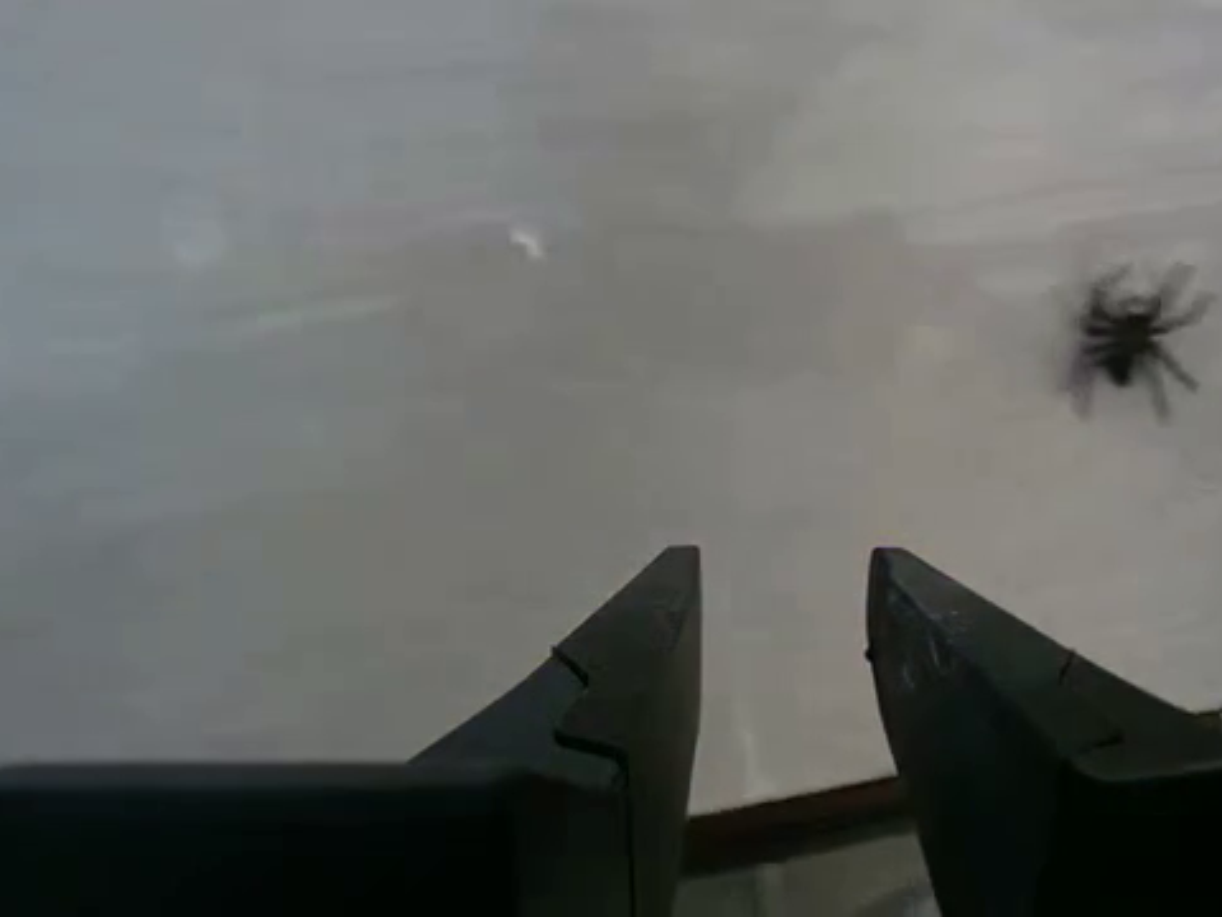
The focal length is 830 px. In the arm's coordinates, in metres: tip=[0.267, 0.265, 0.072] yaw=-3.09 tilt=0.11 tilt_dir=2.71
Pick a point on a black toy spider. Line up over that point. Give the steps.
Black toy spider: at (1123, 322)
Spot straight below the gripper: (745, 412)
Error right in the picture ~ 0.081 m
Error up in the picture ~ 0.017 m
Picture right, in the arm's axes = (cos(yaw), sin(yaw)) = (cos(-3.09), sin(-3.09)) = (-0.999, -0.052)
Picture up, in the arm's axes = (-sin(yaw), cos(yaw)) = (0.052, -0.999)
Move = error right * picture right + error up * picture up = 0.081 * (-0.999, -0.052) + 0.017 * (0.052, -0.999) = (-0.080, -0.021) m
New position = tip + move = (0.267, 0.265) + (-0.080, -0.021) = (0.187, 0.244) m
Distance to move = sqrt((-0.080)**2 + (-0.021)**2) = 0.083 m
Lined up before moving (within 0.02 m)? 0.083 >= 0.02, so no
